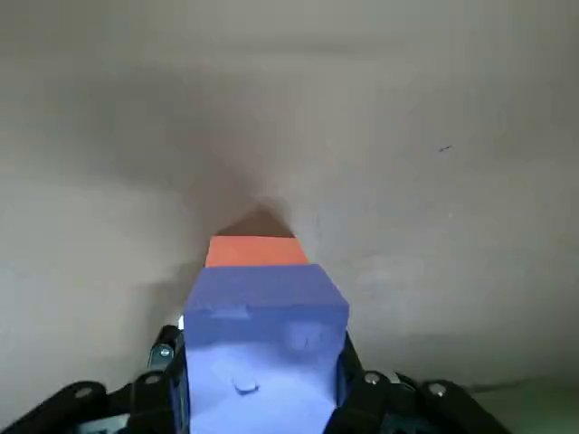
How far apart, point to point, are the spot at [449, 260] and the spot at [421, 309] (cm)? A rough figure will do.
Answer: My estimate is 4 centimetres.
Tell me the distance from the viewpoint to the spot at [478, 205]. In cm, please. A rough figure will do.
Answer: That's 26 centimetres.
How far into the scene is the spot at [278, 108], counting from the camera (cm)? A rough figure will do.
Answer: Close to 23 centimetres.
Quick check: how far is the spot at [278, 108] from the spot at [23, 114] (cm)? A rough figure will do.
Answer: They're about 16 centimetres apart.
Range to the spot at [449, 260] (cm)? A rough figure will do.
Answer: I'd say 27 centimetres.
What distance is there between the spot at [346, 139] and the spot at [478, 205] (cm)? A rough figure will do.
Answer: ~11 centimetres
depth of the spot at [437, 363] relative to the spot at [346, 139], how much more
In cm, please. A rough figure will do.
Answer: Estimated 5 centimetres.
